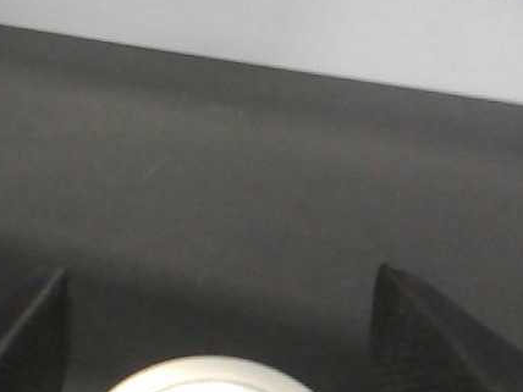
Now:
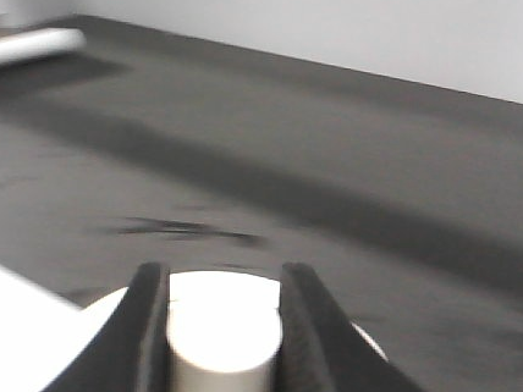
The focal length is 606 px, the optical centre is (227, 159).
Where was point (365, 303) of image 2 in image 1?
out of view
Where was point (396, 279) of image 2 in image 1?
out of view
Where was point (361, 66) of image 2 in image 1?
[149, 41]
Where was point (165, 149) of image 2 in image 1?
out of view
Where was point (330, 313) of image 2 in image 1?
on the gripper
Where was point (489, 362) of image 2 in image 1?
out of view
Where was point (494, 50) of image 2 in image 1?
[303, 11]
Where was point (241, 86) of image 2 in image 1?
out of view
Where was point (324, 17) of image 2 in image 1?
out of view
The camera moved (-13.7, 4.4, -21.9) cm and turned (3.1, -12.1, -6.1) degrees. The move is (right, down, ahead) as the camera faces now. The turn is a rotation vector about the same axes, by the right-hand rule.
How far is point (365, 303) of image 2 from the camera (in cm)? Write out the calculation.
Match in image 1: out of view, so can't triangulate
Estimated depth ≈ 43.5 cm
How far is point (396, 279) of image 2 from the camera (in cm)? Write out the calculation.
Match in image 1: out of view, so can't triangulate
Estimated depth ≈ 46.3 cm
